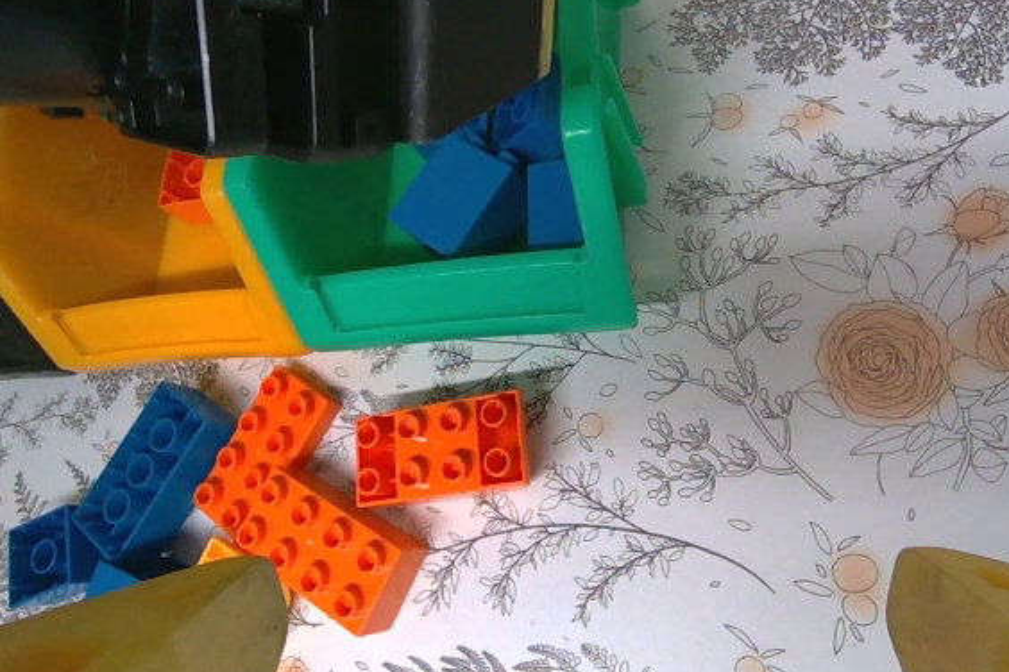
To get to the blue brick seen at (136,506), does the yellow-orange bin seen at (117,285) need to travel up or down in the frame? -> down
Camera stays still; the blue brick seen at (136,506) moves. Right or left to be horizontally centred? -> right
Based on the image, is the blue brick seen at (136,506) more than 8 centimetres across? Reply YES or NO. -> NO
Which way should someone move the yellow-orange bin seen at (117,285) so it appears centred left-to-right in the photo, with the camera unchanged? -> right
